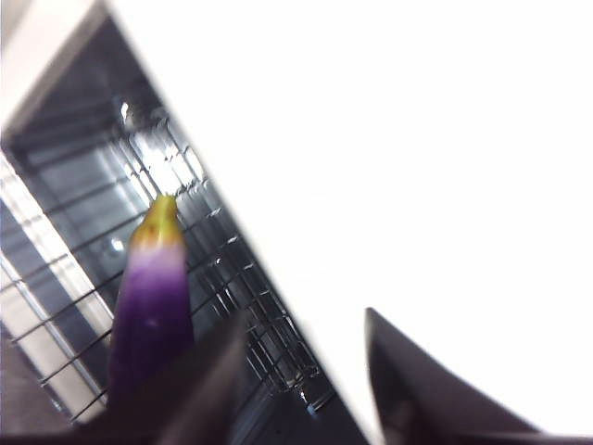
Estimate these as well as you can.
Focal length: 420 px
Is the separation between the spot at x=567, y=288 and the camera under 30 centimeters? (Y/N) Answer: Y.
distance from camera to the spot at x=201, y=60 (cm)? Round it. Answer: About 18 centimeters.
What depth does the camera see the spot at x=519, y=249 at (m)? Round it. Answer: About 0.17 meters.
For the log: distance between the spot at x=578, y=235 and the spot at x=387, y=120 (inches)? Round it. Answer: About 3 inches.
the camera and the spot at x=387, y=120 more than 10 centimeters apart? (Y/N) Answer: Y.
